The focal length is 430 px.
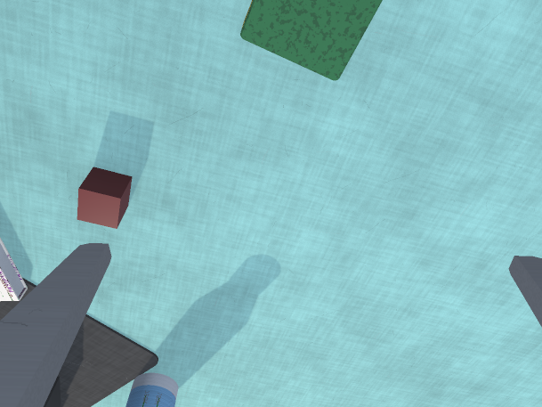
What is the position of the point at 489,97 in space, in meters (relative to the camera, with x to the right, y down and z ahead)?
(0.151, -0.073, 0.297)

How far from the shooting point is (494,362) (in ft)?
1.55

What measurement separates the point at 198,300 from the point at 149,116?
196 millimetres

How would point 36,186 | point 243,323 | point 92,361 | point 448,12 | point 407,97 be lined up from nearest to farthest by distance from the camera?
point 448,12
point 407,97
point 36,186
point 243,323
point 92,361

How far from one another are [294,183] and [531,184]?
18.6 centimetres

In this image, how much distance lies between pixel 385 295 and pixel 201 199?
20.1 cm

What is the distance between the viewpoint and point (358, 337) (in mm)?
453

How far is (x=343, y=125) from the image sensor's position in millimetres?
311

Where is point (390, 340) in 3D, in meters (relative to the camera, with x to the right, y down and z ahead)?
(0.126, 0.144, 0.455)

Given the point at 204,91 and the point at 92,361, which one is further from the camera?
the point at 92,361

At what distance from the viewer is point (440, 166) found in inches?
13.00

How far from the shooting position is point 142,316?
44.0 centimetres

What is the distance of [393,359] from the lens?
0.47 meters

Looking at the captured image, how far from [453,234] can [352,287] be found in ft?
0.34

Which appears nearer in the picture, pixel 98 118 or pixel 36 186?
pixel 98 118

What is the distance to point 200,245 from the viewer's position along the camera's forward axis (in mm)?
382

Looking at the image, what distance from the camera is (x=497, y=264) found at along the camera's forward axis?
38.8 cm
